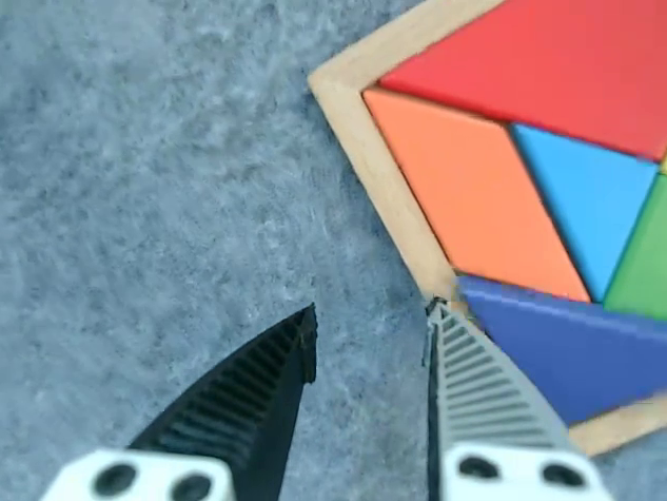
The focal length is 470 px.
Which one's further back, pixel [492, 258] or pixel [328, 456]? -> pixel [328, 456]
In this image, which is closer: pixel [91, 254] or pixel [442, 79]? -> pixel [442, 79]
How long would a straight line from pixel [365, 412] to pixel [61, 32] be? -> 13.9 centimetres
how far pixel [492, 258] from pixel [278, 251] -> 5.9 centimetres
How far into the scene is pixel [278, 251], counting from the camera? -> 13.8 centimetres
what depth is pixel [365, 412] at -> 14.4 centimetres
